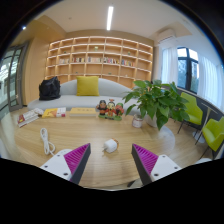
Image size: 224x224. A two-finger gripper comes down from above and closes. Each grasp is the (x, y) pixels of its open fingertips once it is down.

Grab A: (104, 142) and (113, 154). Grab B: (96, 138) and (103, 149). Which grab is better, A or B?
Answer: A

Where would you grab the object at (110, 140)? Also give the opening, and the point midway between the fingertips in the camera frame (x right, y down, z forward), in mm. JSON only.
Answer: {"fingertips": [[101, 145], [118, 149]], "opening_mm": 73, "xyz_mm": [-10, 152, 347]}

